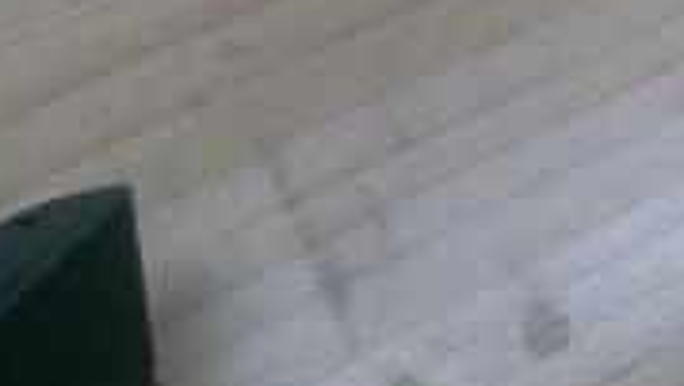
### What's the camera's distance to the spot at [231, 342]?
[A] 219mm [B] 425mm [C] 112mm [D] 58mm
C

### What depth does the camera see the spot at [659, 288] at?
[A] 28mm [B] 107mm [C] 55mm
B

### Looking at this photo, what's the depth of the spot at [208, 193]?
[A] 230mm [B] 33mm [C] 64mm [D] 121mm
D

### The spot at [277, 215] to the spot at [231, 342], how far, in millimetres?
18mm

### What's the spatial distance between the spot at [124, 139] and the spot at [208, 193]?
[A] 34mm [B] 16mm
B

